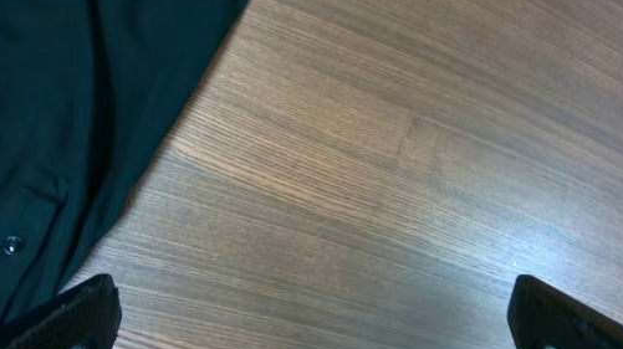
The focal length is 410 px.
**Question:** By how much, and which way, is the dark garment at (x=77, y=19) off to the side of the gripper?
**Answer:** left: 15.4 centimeters

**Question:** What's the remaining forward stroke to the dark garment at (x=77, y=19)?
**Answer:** 19.7 centimeters

